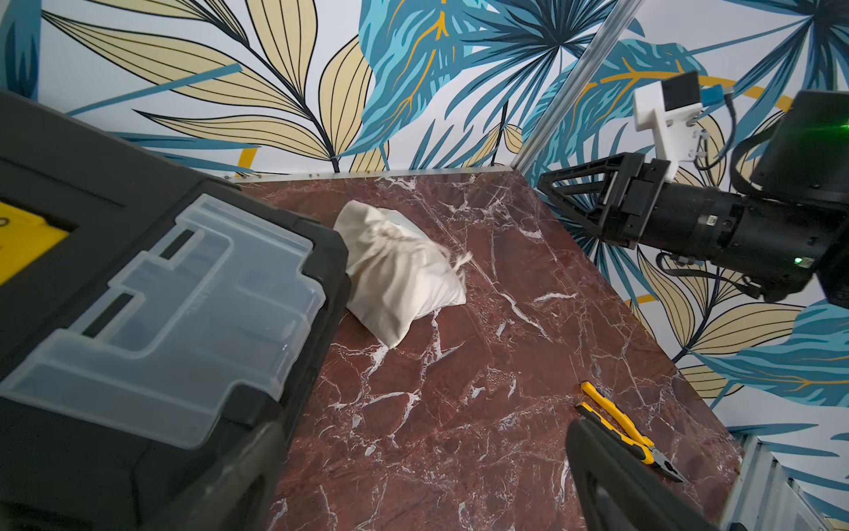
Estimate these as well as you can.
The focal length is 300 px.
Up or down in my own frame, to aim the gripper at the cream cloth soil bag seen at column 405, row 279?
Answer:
In the end effector's frame, the vertical direction toward the cream cloth soil bag seen at column 405, row 279 is down.
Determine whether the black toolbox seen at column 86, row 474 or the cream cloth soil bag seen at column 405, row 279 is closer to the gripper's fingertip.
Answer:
The hand is nearer to either the black toolbox or the cream cloth soil bag, and that one is the black toolbox.
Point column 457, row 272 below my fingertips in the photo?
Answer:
No.
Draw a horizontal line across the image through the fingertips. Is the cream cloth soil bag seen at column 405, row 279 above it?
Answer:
Yes.
